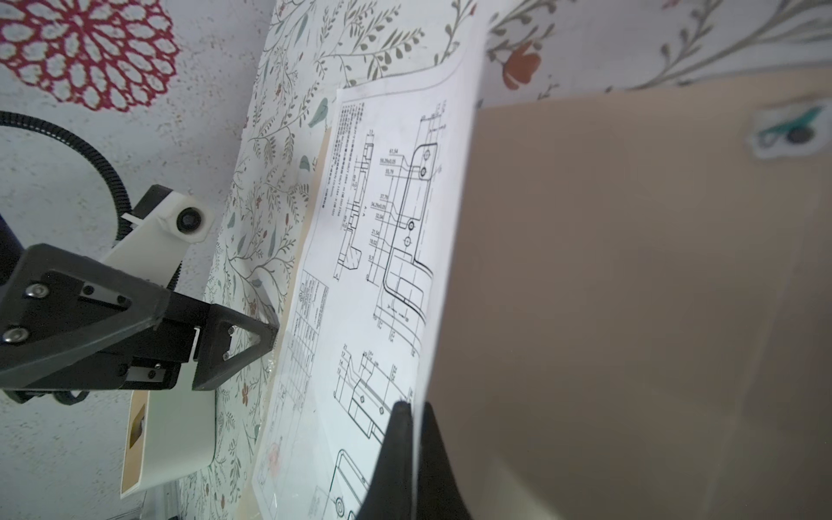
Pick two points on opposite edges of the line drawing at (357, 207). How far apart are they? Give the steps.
Actual span ≈ 8.1 cm
Edge pixels: (346, 268), (372, 130)
Apparent span = √((372 − 346)² + (268 − 130)²) = 140 px
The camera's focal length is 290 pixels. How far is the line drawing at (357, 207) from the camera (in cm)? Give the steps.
Distance from the camera = focal length × actual span / apparent span = 290 × 8.1 / 140 = 16.8 cm
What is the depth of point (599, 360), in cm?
8.4
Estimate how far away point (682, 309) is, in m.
0.073
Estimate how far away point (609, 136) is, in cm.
8.9
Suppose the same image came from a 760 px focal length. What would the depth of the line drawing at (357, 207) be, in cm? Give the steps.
Distance from the camera = focal length × actual span / apparent span = 760 × 8.1 / 140 = 44.0 cm
